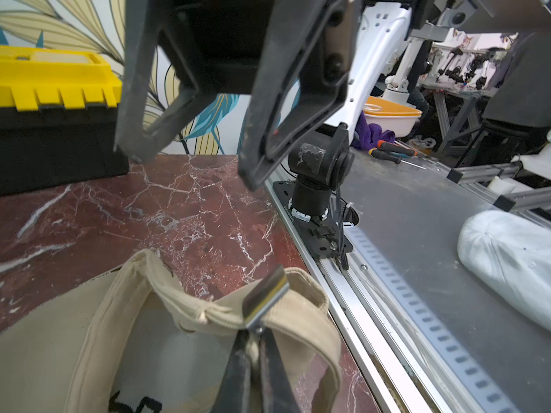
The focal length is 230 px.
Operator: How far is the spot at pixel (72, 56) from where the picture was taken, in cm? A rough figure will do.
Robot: about 37 cm
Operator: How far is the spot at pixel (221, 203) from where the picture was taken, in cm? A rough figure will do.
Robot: about 42 cm
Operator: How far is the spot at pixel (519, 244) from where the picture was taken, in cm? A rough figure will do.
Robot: about 42 cm
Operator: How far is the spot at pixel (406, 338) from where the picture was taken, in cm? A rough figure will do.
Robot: about 28 cm
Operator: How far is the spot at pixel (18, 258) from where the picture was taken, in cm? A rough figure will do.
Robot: about 26 cm
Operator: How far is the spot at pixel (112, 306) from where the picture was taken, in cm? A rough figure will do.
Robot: about 15 cm
